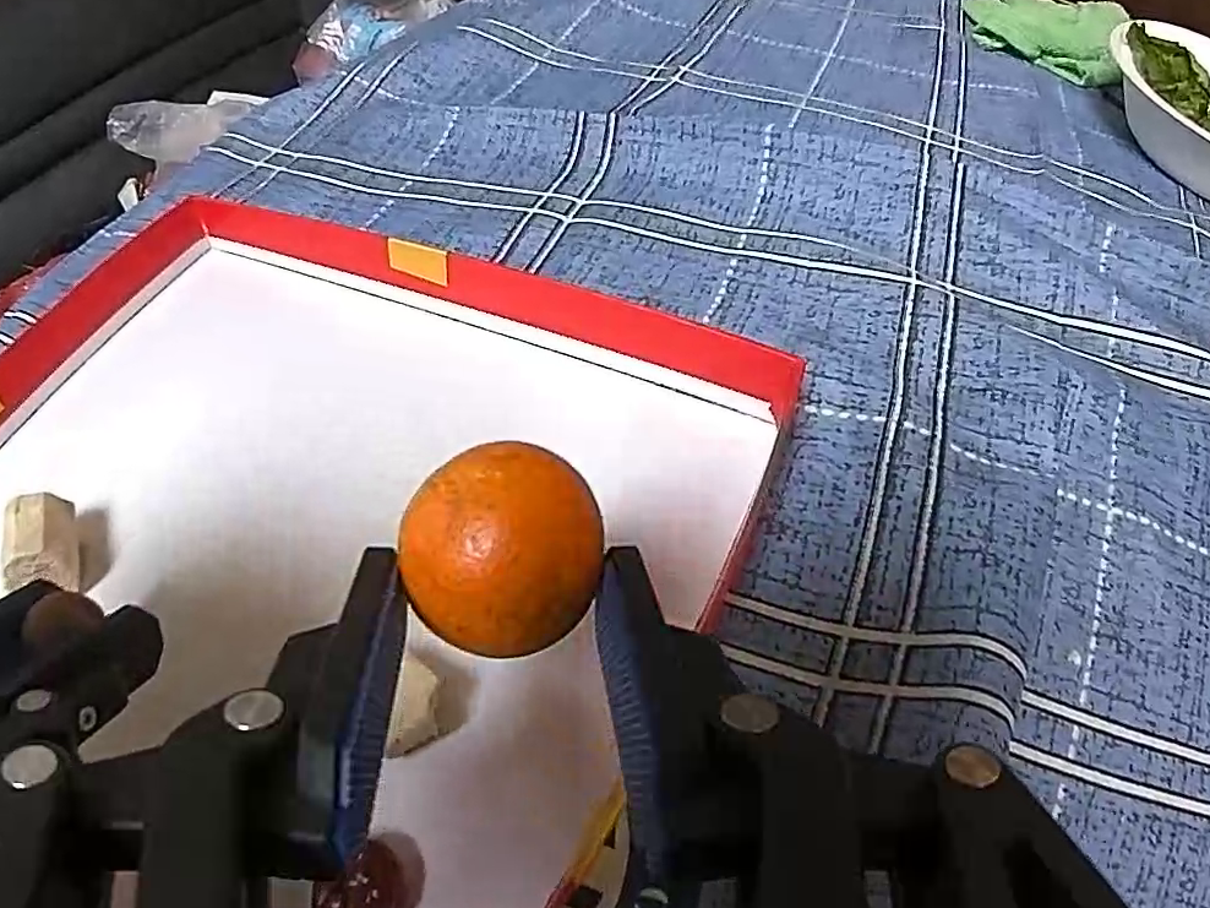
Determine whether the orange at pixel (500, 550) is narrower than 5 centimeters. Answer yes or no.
yes
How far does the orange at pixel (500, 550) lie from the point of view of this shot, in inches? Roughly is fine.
approximately 4 inches
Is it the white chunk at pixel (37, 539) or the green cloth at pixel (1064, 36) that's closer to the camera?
the white chunk
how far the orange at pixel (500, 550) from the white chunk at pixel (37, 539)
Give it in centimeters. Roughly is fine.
approximately 15 centimeters
